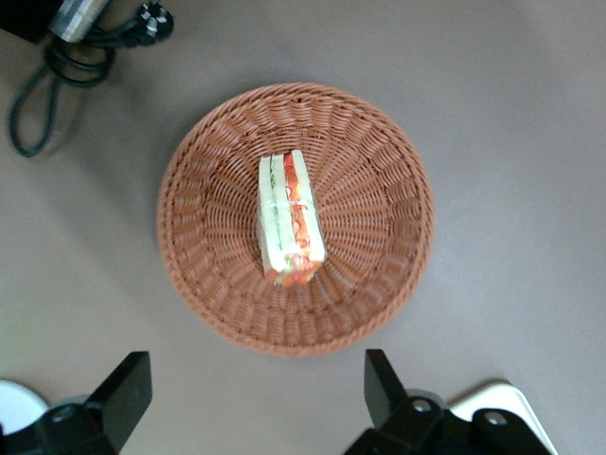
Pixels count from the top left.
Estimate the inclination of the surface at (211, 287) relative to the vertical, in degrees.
32°
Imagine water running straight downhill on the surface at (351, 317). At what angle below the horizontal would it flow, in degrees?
55°
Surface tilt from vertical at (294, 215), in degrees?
47°
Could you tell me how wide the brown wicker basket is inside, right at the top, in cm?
27.4 cm
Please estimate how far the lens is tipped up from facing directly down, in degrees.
10°
